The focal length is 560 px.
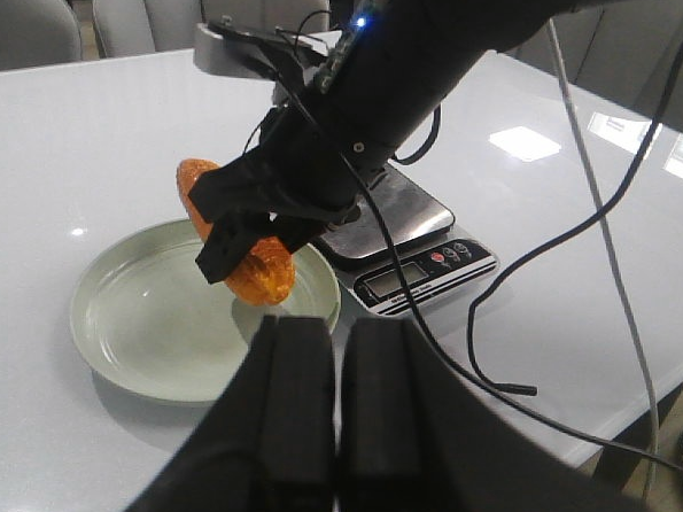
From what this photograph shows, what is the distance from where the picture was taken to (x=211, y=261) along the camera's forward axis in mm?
355

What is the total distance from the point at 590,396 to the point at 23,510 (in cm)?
38.2

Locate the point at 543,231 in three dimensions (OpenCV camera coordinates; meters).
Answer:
(0.211, -0.026, 0.591)

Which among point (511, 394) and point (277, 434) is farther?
point (511, 394)

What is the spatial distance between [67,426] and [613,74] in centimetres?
109.9

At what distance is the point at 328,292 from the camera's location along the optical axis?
449mm

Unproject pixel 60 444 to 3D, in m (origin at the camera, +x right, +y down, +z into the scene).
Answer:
(-0.174, 0.117, 0.358)

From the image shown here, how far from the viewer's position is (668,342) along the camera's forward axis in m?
0.482

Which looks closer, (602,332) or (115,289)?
(115,289)

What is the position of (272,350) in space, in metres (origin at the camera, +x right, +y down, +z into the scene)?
(-0.012, 0.016, 0.097)

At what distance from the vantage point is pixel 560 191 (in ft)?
2.161

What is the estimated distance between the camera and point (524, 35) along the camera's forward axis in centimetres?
25.4

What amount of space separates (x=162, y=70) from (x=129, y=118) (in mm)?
161

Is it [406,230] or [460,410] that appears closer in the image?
[460,410]

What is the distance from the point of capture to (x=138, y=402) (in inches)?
15.10

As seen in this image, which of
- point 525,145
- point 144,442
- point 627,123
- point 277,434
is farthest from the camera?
point 627,123

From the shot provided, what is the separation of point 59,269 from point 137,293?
8.3cm

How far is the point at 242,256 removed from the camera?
1.142 feet

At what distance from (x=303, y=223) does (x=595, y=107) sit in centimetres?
68.0

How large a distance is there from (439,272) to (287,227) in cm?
16.9

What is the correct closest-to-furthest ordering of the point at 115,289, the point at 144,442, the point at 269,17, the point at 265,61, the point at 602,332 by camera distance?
the point at 265,61 < the point at 144,442 < the point at 115,289 < the point at 602,332 < the point at 269,17

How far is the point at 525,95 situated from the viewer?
2.863 feet

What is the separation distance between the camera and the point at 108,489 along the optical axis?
34.1cm
